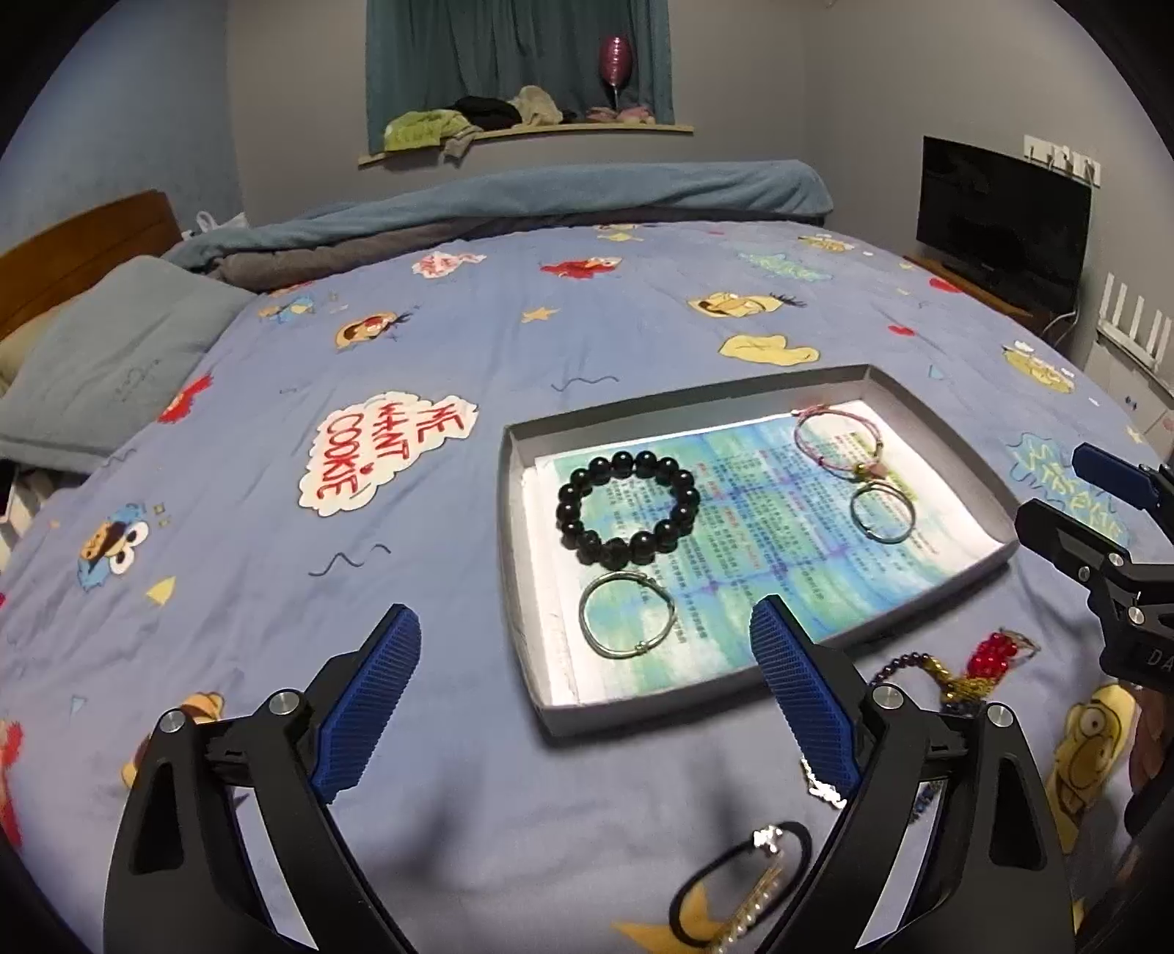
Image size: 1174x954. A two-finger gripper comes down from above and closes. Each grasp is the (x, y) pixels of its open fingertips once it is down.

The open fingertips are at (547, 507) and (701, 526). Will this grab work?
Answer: Yes

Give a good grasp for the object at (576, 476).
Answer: [[551, 517], [701, 494]]

